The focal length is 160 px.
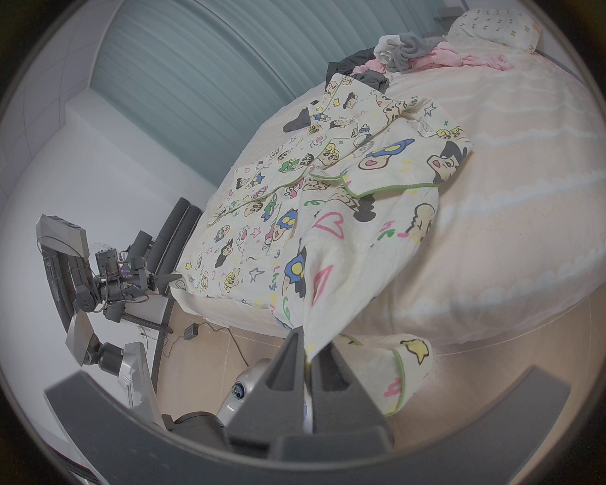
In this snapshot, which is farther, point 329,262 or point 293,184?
point 293,184

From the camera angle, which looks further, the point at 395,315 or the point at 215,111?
the point at 215,111

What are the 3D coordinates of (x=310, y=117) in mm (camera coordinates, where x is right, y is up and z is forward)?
(22, 330, 366)

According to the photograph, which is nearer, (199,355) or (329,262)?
(329,262)

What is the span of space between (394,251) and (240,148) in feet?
6.974

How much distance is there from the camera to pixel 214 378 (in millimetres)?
719

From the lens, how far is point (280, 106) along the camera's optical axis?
50.58 inches

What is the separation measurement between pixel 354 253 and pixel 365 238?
15 mm

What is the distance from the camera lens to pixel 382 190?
0.365 feet

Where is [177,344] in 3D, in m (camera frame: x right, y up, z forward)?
(-1.219, -0.990, 1.187)

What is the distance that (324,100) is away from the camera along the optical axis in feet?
1.143

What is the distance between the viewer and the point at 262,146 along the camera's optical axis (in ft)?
2.145

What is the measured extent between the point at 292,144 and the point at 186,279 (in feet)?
1.468

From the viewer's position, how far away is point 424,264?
98 mm

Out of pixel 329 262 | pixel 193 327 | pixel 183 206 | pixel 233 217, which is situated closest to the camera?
pixel 329 262

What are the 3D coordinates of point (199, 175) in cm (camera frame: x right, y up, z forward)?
(-146.6, 95.6, 200.1)

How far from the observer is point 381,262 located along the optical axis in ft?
0.268

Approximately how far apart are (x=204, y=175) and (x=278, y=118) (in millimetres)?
1729

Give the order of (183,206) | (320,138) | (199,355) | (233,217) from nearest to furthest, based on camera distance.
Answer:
(320,138)
(233,217)
(199,355)
(183,206)

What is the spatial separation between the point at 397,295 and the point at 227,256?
0.906 ft

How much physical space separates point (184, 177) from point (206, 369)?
221.2 centimetres

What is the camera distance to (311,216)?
0.146 metres

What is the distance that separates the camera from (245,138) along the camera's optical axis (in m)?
1.596
